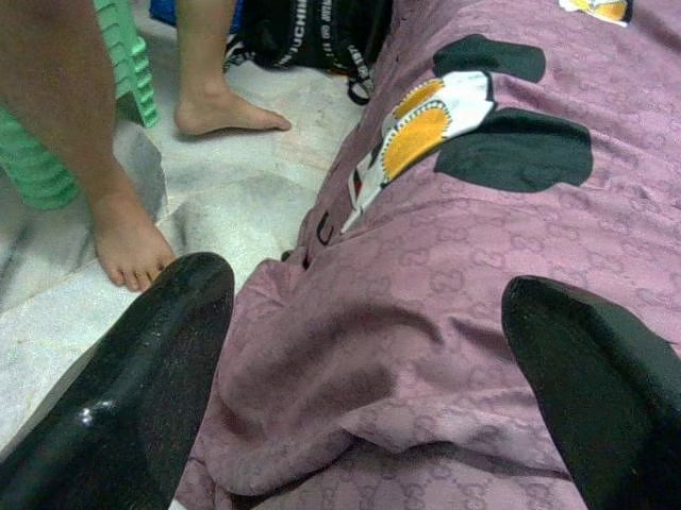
[request] Which has the lower depth value, the spot at [171, 209] or the spot at [616, 392]?
[A] the spot at [171, 209] [B] the spot at [616, 392]
[reply] B
[request] distance from camera to the spot at [192, 197]?
[A] 0.800 m [B] 1.665 m [C] 0.385 m
[reply] A
[request] how far between the spot at [609, 57] and the spot at [536, 168]
[A] 0.223 m [B] 0.143 m
[reply] A
[request] If I'm looking through this camera, how far away is the spot at [115, 52]?
[A] 0.734 m [B] 1.347 m [C] 2.471 m [D] 4.535 m
[reply] A
[request] Where along the depth axis is the spot at [609, 57], counting from the camera?
[A] 0.279 m [B] 0.400 m
[reply] B
[request] Estimate the camera's range to the spot at [536, 168].
[A] 0.094 m [B] 0.269 m [C] 0.159 m
[reply] B
[request] Need depth of the spot at [147, 193] from the camera.
[A] 0.384 m [B] 0.778 m
[reply] B
